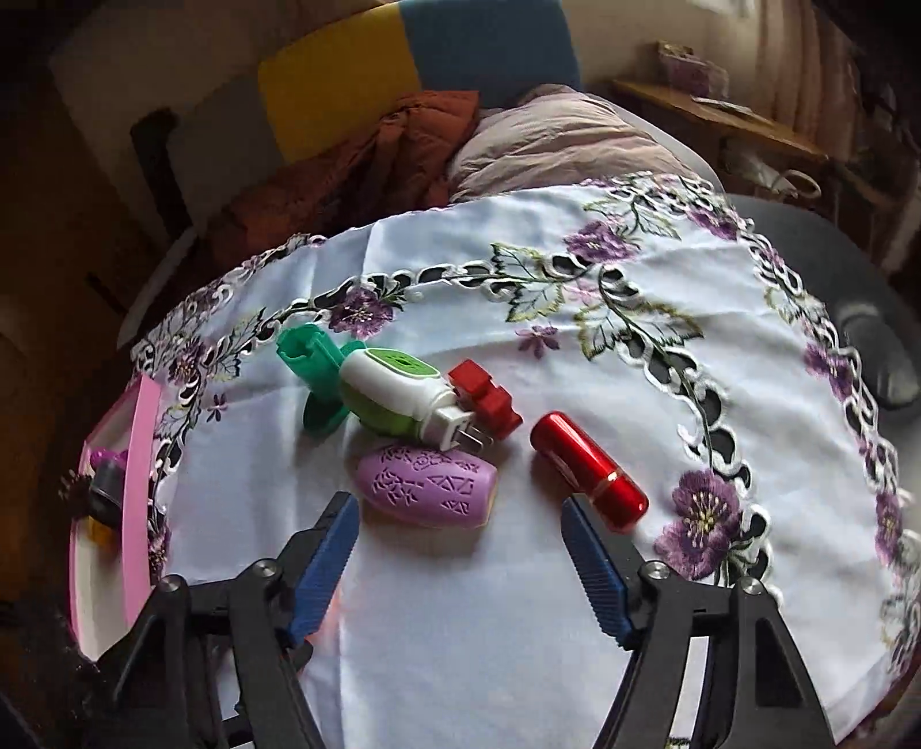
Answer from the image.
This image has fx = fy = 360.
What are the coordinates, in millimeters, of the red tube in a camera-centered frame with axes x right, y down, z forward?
[50, 17, 171]

